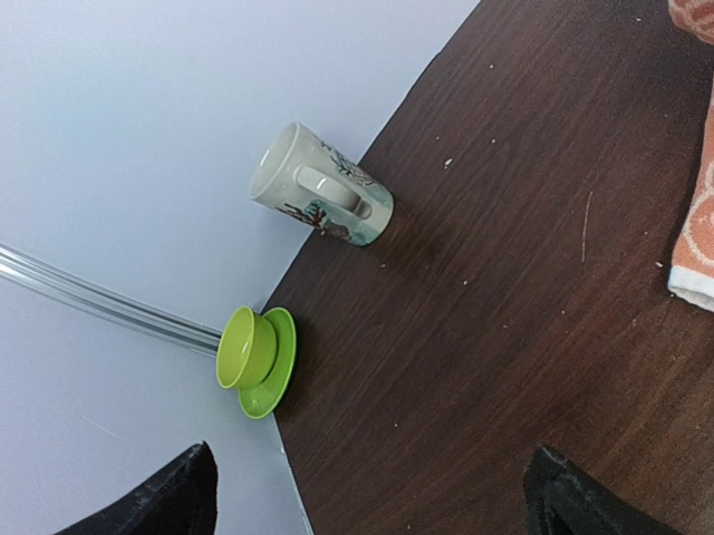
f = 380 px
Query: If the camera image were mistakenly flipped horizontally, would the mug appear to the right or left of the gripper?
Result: right
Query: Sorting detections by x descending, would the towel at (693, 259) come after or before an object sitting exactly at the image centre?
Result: before
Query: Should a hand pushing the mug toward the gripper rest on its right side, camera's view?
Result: no
